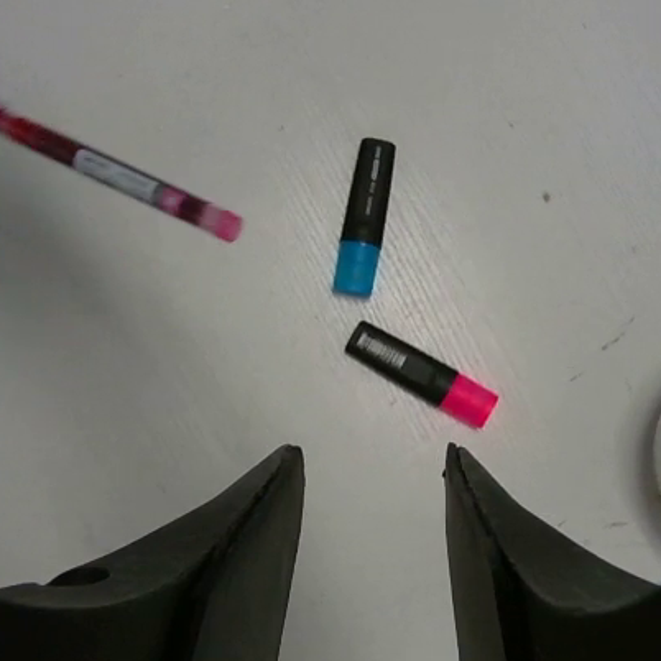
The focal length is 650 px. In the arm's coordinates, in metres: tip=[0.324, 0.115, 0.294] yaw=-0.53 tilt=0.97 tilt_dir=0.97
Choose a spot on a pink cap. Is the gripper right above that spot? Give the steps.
Pink cap: at (471, 402)
Spot straight below the gripper: (348, 448)
Error right in the picture ≈ 0.080 m
Error up in the picture ≈ 0.032 m
Picture right, in the arm's axes = (cos(yaw), sin(yaw)) = (cos(-0.53), sin(-0.53)) = (0.863, -0.506)
Picture up, in the arm's axes = (-sin(yaw), cos(yaw)) = (0.506, 0.863)
Move = error right × picture right + error up × picture up = 0.080 × (0.863, -0.506) + 0.032 × (0.506, 0.863) = (0.085, -0.013) m
Goal = tip + move = (0.324, 0.115) + (0.085, -0.013) = (0.409, 0.102) m
Length of the move = √(0.085² + (-0.013)²) = 0.086 m
Lined up (within 0.02 m)? 0.086 ≥ 0.02, so no
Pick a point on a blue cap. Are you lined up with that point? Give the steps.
Blue cap: at (357, 257)
Spot straight below the gripper: (348, 448)
Error right in the picture ≈ 0.004 m
Error up in the picture ≈ 0.124 m
Picture right, in the arm's axes = (cos(yaw), sin(yaw)) = (cos(-0.53), sin(-0.53)) = (0.863, -0.506)
Picture up, in the arm's axes = (-sin(yaw), cos(yaw)) = (0.506, 0.863)
Move = error right × picture right + error up × picture up = 0.004 × (0.863, -0.506) + 0.124 × (0.506, 0.863) = (0.066, 0.105) m
Goal = tip + move = (0.324, 0.115) + (0.066, 0.105) = (0.390, 0.220) m
Length of the move = √(0.066² + 0.105²) = 0.124 m
Lined up (within 0.02 m)? 0.124 ≥ 0.02, so no
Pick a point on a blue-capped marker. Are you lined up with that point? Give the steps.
Blue-capped marker: at (372, 180)
Spot straight below the gripper: (348, 448)
Error right in the picture ≈ 0.012 m
Error up in the picture ≈ 0.177 m
Picture right, in the arm's axes = (cos(yaw), sin(yaw)) = (cos(-0.53), sin(-0.53)) = (0.863, -0.506)
Picture up, in the arm's axes = (-sin(yaw), cos(yaw)) = (0.506, 0.863)
Move = error right × picture right + error up × picture up = 0.012 × (0.863, -0.506) + 0.177 × (0.506, 0.863) = (0.100, 0.147) m
Goal = tip + move = (0.324, 0.115) + (0.100, 0.147) = (0.424, 0.262) m
Length of the move = √(0.100² + 0.147²) = 0.178 m
Lined up (within 0.02 m)? 0.178 ≥ 0.02, so no
